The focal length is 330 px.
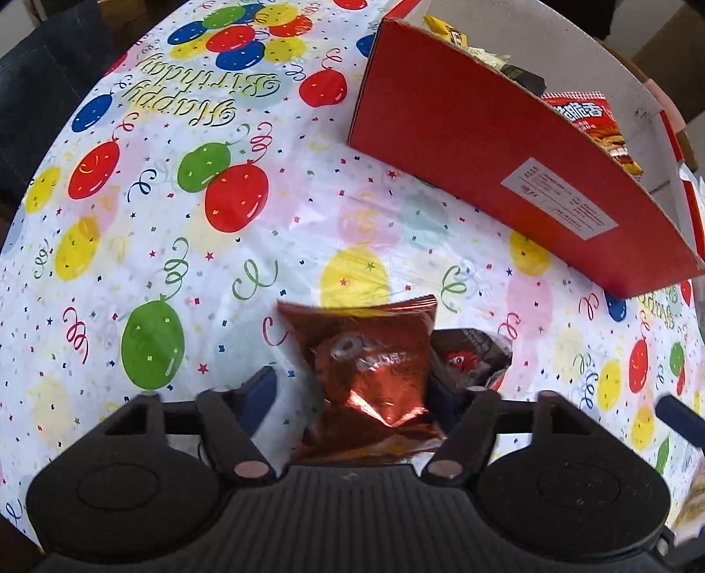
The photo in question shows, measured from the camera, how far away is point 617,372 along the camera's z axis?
0.706 feet

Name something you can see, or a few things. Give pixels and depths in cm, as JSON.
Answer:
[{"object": "dark brown packet", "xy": [474, 355], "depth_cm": 15.8}, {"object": "red cardboard box", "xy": [485, 146], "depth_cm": 16.2}, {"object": "shiny copper-red snack packet", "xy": [375, 366], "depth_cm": 13.4}]

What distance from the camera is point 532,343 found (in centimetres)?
20.6

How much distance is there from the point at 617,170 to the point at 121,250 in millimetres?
294

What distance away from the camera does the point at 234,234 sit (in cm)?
18.8

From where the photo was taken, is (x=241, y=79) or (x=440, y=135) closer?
(x=440, y=135)

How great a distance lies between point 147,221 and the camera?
0.18 m

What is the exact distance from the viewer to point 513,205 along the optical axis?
7.78 inches

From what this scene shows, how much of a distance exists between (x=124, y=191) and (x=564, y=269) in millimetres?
335

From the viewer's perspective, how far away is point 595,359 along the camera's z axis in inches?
8.40

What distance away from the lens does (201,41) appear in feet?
0.74

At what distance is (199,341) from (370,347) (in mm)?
99

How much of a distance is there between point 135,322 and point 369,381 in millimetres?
141

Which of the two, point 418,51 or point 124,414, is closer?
point 124,414

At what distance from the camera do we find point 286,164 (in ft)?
0.67

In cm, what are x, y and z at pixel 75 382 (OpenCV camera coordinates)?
(-17.4, 5.6, 15.0)

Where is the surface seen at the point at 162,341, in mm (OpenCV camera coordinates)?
(-107, 27, 168)

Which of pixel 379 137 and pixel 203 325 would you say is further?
pixel 379 137
